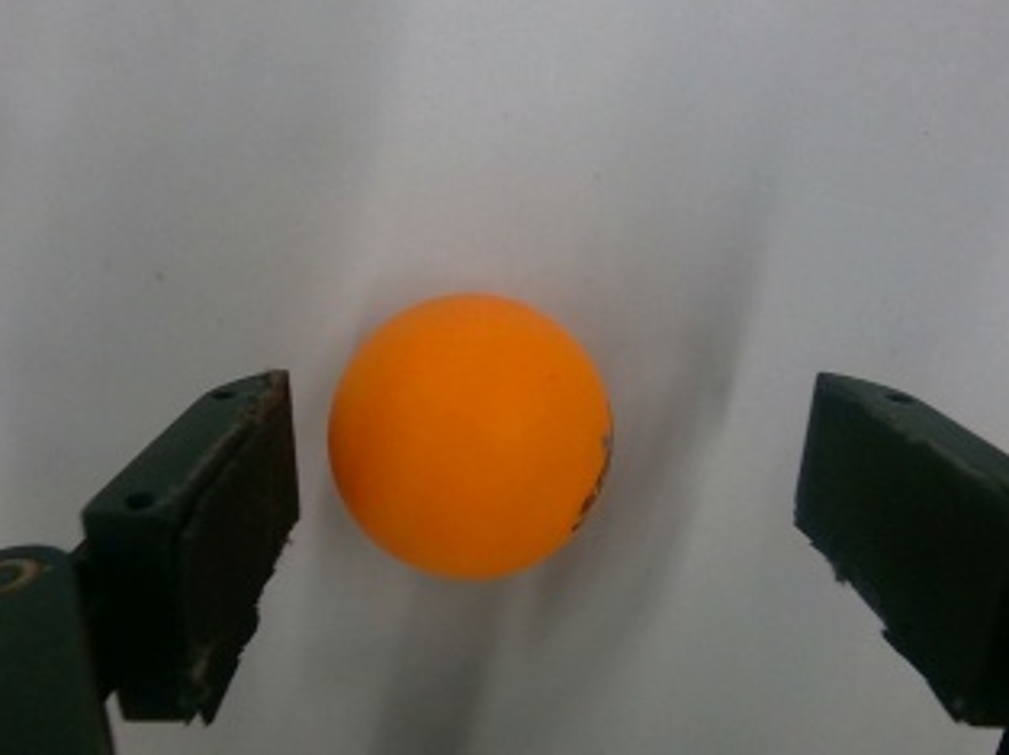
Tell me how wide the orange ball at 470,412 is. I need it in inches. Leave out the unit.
1.5
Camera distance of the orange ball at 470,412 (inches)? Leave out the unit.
3.5
